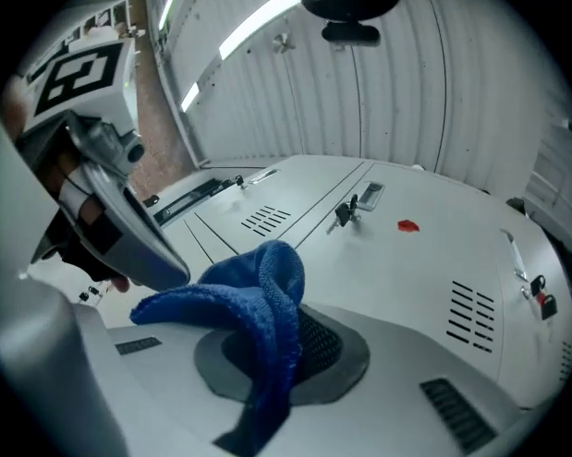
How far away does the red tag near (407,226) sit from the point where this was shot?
The camera is 6.1 in from the red tag near (407,226).
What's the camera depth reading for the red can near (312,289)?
I can't tell, because I don't see any red can.
